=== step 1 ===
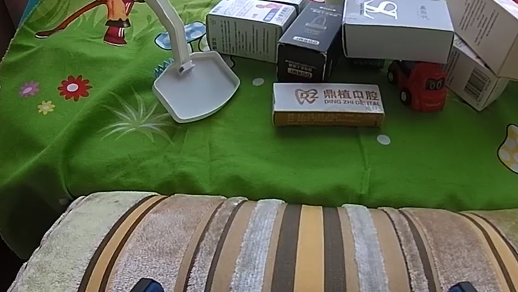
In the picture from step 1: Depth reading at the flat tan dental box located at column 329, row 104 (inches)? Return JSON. {"result_in": 9}
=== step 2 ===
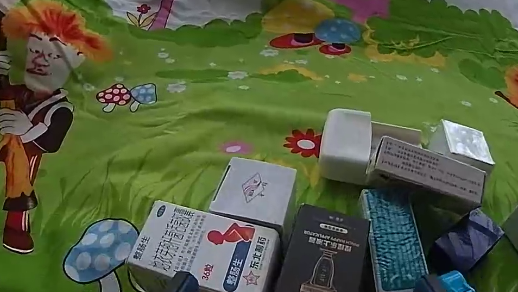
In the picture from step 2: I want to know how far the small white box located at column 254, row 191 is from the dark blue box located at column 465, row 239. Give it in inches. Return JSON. {"result_in": 5}
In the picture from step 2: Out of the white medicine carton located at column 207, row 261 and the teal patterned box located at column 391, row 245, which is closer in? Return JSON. {"result": "white medicine carton"}
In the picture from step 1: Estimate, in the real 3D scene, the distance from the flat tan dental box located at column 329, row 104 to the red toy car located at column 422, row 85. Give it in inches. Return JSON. {"result_in": 3}
